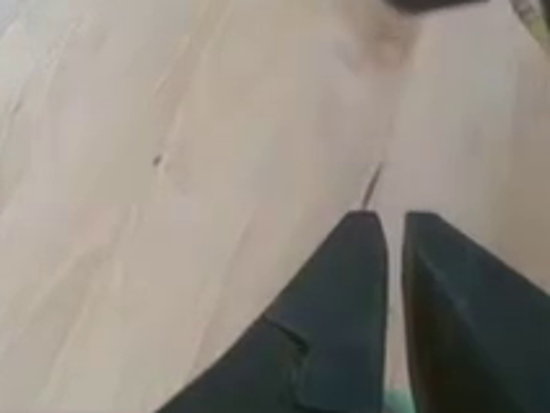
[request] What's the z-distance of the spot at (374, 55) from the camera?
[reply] 0.383 m
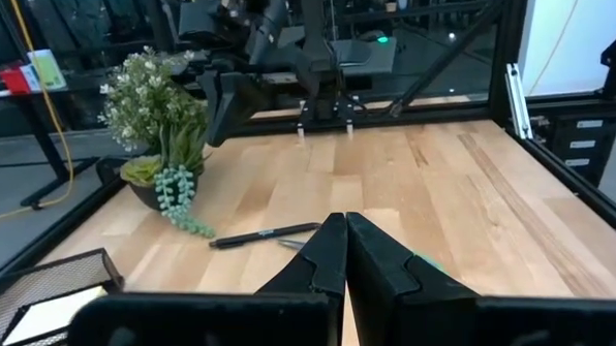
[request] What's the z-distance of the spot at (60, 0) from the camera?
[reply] 3.096 m
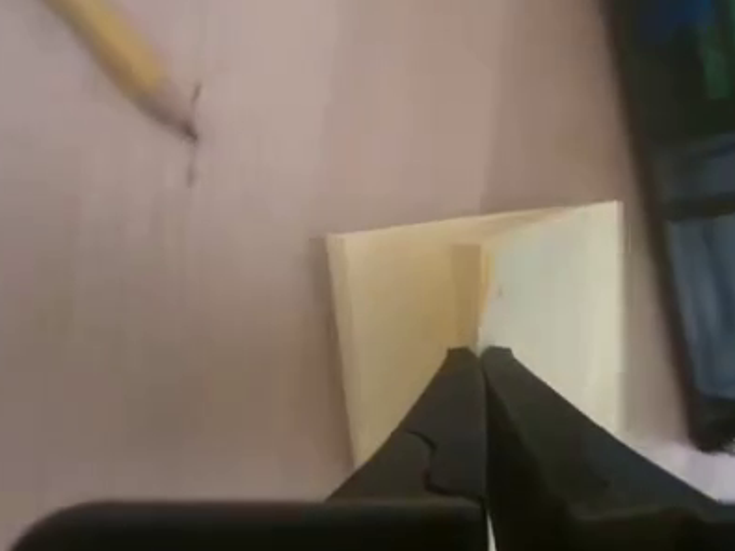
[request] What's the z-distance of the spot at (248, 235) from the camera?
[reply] 0.134 m
